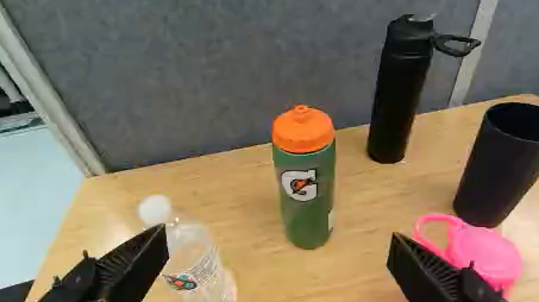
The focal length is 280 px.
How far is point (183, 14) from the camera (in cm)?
46.8
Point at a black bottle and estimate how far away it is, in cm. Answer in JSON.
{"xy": [411, 44], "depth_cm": 40.0}
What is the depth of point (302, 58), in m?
0.56
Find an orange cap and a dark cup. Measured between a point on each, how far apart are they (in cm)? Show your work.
Orange cap: at (302, 130), depth ≈ 30.1 cm
Dark cup: at (508, 169), depth ≈ 33.9 cm
Difference across the image ≈ 25.6 cm
Depth difference = 33.9 - 30.1 = 3.8 cm
Straight-line distance = √(difference across the image² + depth difference²) = √(25.6² + 3.8²) = 25.9 cm
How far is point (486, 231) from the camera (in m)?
0.23
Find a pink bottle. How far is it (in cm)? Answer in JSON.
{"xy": [495, 256], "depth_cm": 21.1}
